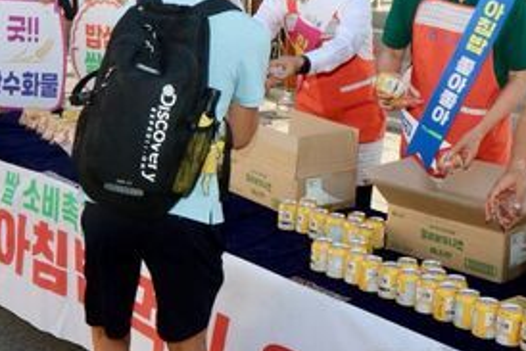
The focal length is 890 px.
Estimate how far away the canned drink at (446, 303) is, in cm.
215.4
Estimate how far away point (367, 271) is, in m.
2.334
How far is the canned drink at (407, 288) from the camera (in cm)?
224.0
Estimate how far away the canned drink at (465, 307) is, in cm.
211.7
